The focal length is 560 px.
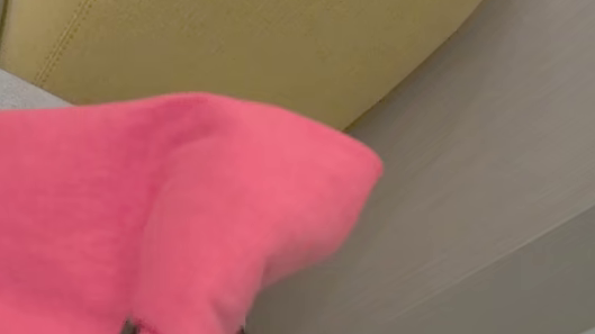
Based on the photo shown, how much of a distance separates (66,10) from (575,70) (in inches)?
15.00

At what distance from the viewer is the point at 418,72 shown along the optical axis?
1.823 ft

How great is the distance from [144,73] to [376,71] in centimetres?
20.2

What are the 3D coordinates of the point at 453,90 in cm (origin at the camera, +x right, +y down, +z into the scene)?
(12.8, -6.1, 52.7)

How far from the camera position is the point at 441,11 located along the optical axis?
510mm

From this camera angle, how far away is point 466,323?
53.3 cm

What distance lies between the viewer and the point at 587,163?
0.451 meters

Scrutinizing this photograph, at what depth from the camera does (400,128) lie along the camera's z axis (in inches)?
21.66

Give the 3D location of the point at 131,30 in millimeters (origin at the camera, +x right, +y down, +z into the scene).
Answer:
(-126, -104, 428)

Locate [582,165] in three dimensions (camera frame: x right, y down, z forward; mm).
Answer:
(199, 3, 452)

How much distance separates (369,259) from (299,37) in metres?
0.205

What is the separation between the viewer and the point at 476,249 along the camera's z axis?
47.7cm

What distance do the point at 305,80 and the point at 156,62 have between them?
131 mm

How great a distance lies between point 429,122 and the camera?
53.3 centimetres

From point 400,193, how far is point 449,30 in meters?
0.139

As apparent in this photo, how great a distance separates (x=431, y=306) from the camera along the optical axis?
1.666ft

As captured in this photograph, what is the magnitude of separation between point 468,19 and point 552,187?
0.557 feet

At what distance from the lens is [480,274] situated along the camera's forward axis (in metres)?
0.479
